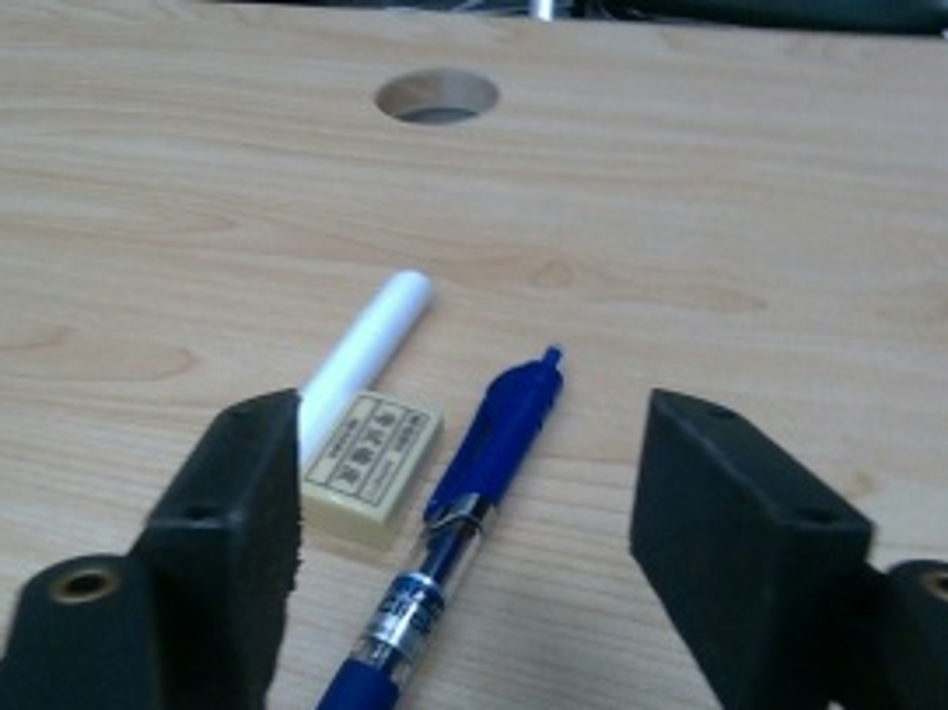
Question: distance camera the small eraser
Measure in mm.
Answer: ~161 millimetres

Question: Grasp planning: width of the small eraser in mm?
Answer: ~22 millimetres

Question: How long is the small eraser in mm?
Answer: ~33 millimetres

Question: Looking at this photo, what's the depth of the blue pen in mm?
Answer: ~130 millimetres

